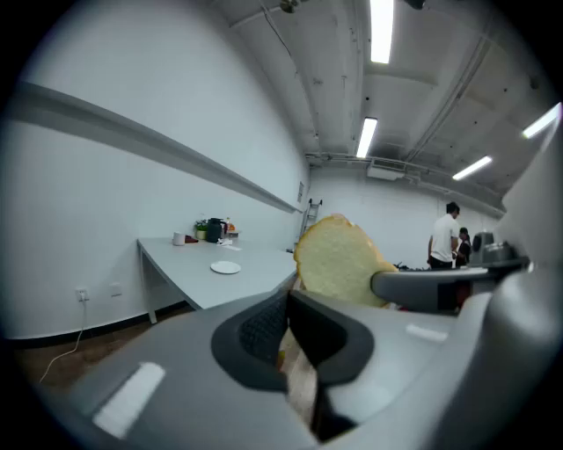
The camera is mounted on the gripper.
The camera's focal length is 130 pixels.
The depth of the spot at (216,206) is 1.3 metres.
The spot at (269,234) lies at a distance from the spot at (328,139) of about 2.5 metres.
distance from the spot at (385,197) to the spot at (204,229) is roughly 4.1 metres
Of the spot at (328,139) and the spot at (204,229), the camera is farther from the spot at (328,139).
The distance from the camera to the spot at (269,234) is 2.4 metres.
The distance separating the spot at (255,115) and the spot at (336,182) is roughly 2.9 metres.
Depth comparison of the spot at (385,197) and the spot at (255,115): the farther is the spot at (385,197).
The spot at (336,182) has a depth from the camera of 3.6 metres.
